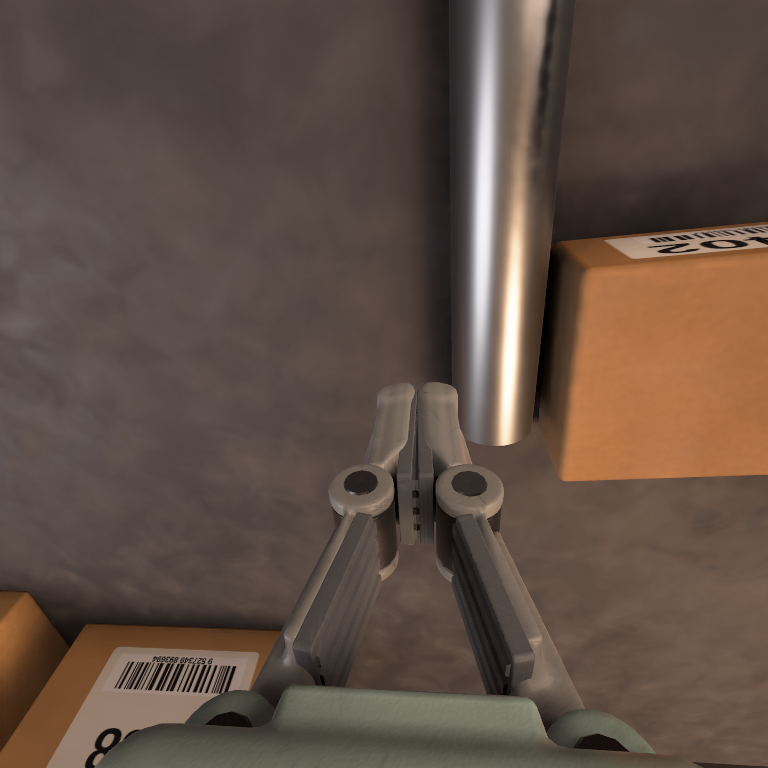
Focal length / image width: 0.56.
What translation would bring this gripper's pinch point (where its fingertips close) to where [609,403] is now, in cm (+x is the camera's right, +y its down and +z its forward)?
(10.9, -0.6, 9.8)

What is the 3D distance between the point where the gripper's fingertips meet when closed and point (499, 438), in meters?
0.14

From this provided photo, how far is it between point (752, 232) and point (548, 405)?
0.13 meters

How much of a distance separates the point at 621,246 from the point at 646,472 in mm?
128

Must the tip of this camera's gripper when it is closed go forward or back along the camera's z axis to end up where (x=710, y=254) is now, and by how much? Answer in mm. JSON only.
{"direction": "forward", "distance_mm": 64}

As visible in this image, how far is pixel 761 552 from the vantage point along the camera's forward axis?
363mm

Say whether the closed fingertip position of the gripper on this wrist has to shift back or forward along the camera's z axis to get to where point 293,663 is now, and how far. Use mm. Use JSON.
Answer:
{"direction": "back", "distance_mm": 62}

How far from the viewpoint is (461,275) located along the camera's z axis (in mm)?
225

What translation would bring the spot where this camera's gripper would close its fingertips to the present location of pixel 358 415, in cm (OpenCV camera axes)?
(-2.9, 0.6, 18.7)

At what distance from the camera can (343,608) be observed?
0.260 feet

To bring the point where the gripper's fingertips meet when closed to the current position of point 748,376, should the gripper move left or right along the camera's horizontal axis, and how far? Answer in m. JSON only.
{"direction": "right", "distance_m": 0.171}

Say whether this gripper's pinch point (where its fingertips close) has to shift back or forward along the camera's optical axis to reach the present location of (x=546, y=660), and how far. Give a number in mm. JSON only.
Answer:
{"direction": "back", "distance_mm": 64}

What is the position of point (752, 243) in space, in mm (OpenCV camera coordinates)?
(171, -65, 205)

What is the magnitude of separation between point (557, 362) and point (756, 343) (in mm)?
89

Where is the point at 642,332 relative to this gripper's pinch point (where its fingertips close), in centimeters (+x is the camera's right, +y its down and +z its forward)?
(11.4, -4.1, 7.7)

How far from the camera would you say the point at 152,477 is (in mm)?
369

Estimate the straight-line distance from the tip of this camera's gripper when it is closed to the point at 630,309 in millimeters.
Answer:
137

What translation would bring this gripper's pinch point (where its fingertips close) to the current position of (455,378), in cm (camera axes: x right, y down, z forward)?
(3.2, -2.0, 12.7)

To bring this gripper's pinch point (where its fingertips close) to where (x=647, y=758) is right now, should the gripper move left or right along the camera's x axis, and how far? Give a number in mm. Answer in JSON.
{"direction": "right", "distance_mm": 17}

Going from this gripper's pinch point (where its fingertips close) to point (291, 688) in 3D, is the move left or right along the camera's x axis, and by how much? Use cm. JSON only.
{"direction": "left", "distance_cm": 2.2}
